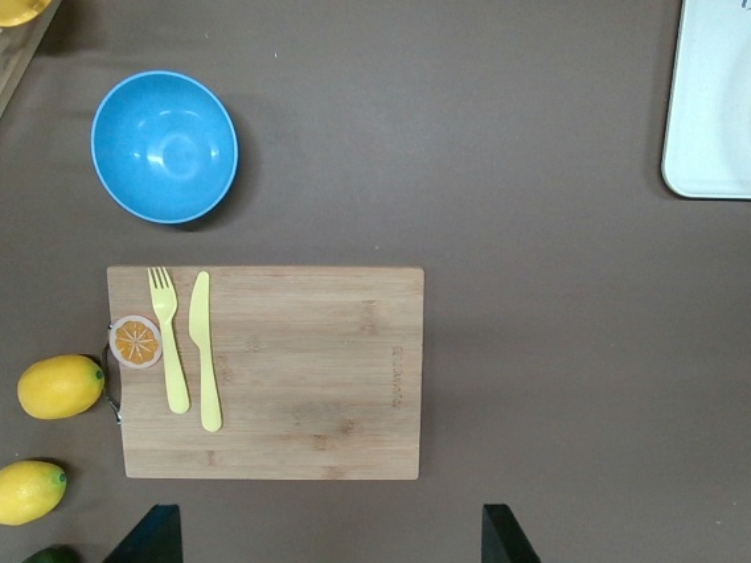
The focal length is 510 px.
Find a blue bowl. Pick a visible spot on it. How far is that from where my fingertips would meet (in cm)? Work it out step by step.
Where the fingertips would meet: at (333, 516), depth ≈ 16.4 cm
Blue bowl: at (163, 132), depth ≈ 50.2 cm
Ahead = object depth − fingertip depth = 50.2 − 16.4 = 33.8 cm
Right of the fingertips ≈ -18.8 cm
Down from the fingertips ≈ -25.0 cm
Total distance = √(ahead² + right² + down²) = √(33.8² + (-18.8)² + (-25.0)²) = 46.1 cm
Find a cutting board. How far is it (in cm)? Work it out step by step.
Location: (317, 344)
Opposite edges: (120, 373), (421, 373)
Apparent span = 421 − 120 = 301 px
Real span ≈ 32.3 cm
Depth = focal length × real span ÷ apparent span = 510 × 32.3 ÷ 301 = 54.7 cm
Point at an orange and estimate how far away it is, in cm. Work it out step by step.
Location: (132, 336)
Opposite edges: (135, 315), (135, 368)
Apparent span = 368 − 315 = 53 px
Real span ≈ 5.7 cm
Depth = focal length × real span ÷ apparent span = 510 × 5.7 ÷ 53 = 54.8 cm
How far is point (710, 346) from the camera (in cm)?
55.6
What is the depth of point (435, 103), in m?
0.510
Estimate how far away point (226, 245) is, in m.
0.536
